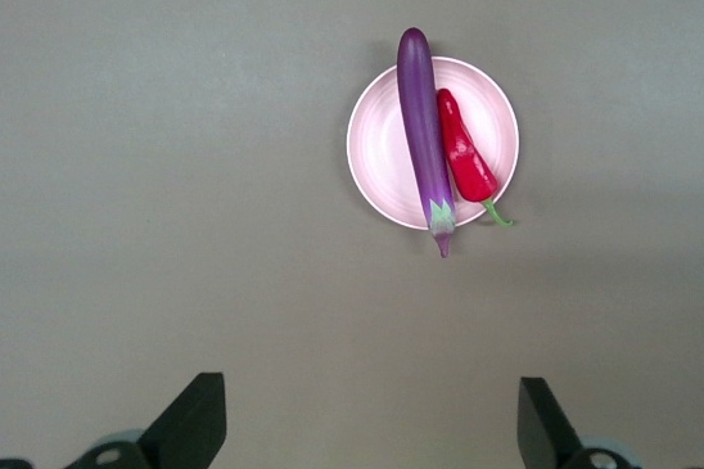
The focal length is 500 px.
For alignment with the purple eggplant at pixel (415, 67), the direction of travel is right.
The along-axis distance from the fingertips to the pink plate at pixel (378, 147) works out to 43.4 cm.
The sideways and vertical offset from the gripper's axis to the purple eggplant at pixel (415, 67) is 2.2 cm right and 18.7 cm up.
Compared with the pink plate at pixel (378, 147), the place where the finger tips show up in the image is lower.
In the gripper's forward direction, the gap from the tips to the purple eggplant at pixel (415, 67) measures 37.5 cm.
